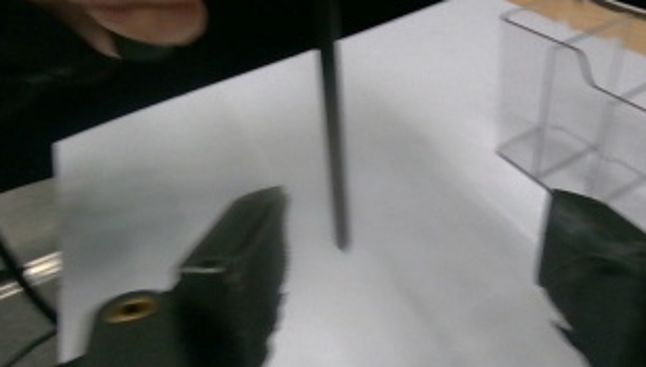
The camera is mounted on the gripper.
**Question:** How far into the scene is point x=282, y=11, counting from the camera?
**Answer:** Estimated at 101.0 cm.

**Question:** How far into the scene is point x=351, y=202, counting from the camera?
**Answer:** Estimated at 31.9 cm.

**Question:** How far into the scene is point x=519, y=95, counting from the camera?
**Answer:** Estimated at 27.6 cm.

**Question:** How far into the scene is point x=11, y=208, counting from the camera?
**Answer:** Estimated at 160.8 cm.

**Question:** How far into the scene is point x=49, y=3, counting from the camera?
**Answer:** Estimated at 19.9 cm.

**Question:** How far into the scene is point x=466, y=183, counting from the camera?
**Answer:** Estimated at 30.8 cm.

